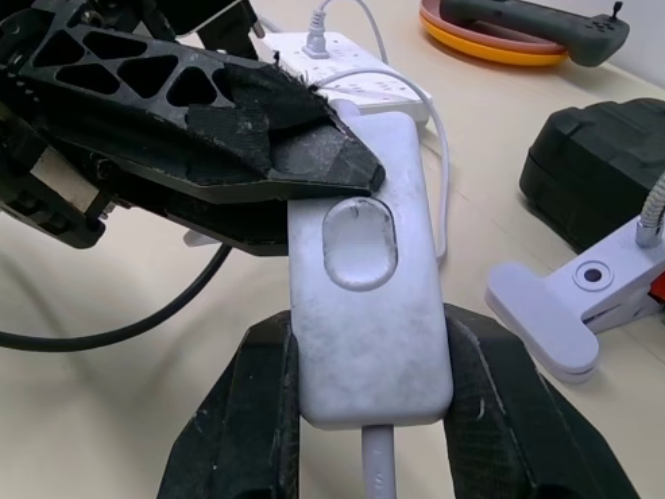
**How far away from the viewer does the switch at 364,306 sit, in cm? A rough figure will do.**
8cm

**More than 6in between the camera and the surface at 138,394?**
yes

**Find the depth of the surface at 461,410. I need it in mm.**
77mm

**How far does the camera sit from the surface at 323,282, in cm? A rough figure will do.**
9cm

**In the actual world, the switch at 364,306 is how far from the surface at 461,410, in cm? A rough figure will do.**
2cm

